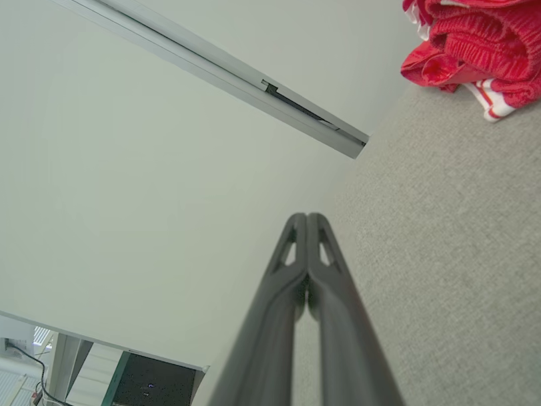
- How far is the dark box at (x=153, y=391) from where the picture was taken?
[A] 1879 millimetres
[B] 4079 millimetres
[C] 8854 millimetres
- [A] 1879 millimetres
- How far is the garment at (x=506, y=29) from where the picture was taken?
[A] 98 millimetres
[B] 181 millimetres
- [B] 181 millimetres
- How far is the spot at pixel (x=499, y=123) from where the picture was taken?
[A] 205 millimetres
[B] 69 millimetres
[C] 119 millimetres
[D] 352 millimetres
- [A] 205 millimetres
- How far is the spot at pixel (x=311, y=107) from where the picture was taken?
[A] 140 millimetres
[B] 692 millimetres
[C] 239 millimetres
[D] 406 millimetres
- [B] 692 millimetres
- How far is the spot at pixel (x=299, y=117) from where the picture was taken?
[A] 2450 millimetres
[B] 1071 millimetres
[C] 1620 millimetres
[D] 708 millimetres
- [D] 708 millimetres
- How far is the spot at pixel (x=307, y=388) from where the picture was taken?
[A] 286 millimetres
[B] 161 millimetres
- [A] 286 millimetres
